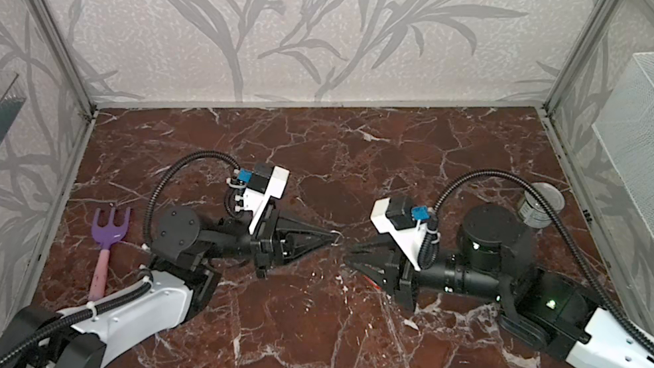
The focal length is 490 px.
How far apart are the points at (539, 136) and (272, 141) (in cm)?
64.6
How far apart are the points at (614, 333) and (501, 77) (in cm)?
84.6
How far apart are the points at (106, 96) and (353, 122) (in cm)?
63.5
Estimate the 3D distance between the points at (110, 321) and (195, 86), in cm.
81.3
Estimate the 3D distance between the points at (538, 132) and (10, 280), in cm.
121.8
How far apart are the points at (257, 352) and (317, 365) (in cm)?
10.7
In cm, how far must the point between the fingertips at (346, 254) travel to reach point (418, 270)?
11.0
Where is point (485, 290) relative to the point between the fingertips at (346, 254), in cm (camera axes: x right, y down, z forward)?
15.3, 2.1, -9.6
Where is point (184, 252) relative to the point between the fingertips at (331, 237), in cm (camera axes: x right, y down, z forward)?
-18.5, 0.8, -5.8
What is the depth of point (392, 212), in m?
0.564
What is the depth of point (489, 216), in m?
0.541
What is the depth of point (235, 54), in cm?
116.9
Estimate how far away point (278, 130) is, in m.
1.192
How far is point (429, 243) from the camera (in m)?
0.569
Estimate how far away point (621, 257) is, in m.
1.022
